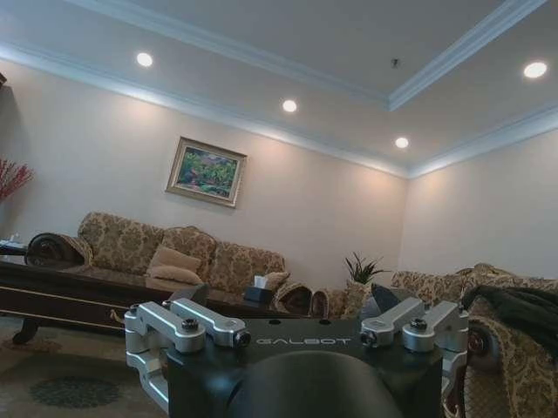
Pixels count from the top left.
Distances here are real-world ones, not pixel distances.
From point [261, 310], how far is point [552, 111]? Reply in plain English.
Best guess: 9.9 ft.
Say the depth of point [506, 166]. Reply in plain English.
Around 10.5 ft.
Measure how far point [506, 166] and point [357, 57] are from each other. Reply in plain English.
Roughly 5.8 ft in a straight line.
For this image, determine the depth of point [311, 89]. Reply in plain English.
I'd estimate 11.1 ft.
So how far away from us is point [261, 310] in this picture? Reply in plain English.
Estimated at 5.5 ft.
How far does the camera sit from point [357, 57]? Reply in plain English.
Somewhere near 9.8 ft.
Please compute the straight-line distance between point [32, 200] and point [278, 94]. Reply in plain English.
It comes to 8.9 ft.
